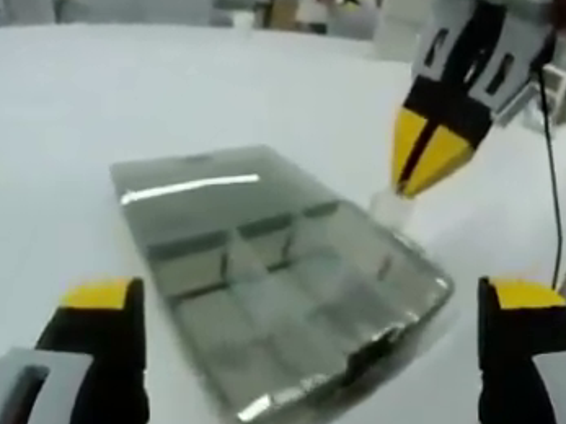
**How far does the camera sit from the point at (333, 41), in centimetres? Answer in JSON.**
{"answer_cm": 124.2}

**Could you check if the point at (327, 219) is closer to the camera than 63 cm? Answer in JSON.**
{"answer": true}

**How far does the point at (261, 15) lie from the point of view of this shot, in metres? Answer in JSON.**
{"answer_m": 3.722}

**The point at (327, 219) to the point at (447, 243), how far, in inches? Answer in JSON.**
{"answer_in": 5.5}

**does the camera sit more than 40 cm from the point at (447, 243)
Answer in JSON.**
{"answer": false}

